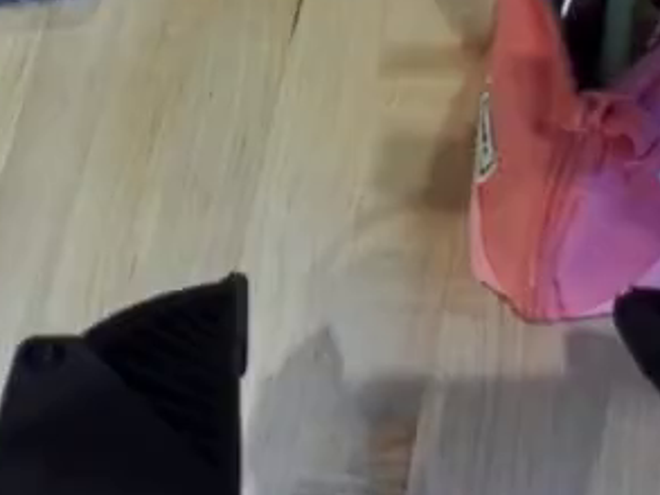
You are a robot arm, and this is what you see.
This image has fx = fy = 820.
**As seen in the photo, which lies farther from the camera: the surface at (x=138, y=59) or the surface at (x=501, y=77)?
A: the surface at (x=501, y=77) B: the surface at (x=138, y=59)**
B

**How much extra distance from the camera does the surface at (x=64, y=187) have compared with the surface at (x=528, y=307)?
A: 0.045 m B: 0.065 m C: 0.095 m D: 0.031 m**
C

**So how far away from us is the surface at (x=158, y=223) in this picture?
A: 0.384 m B: 0.176 m**
A

**camera to the surface at (x=138, y=104) distance pls
A: 0.793 m B: 0.403 m**
B

**Looking at this photo, what's the depth of the surface at (x=487, y=462)?
A: 0.330 m B: 0.633 m**
A

**If you measured straight from the surface at (x=158, y=223) to the surface at (x=501, y=77) with a ruler, what would you get?
A: 0.172 m B: 0.037 m C: 0.079 m D: 0.374 m**
A

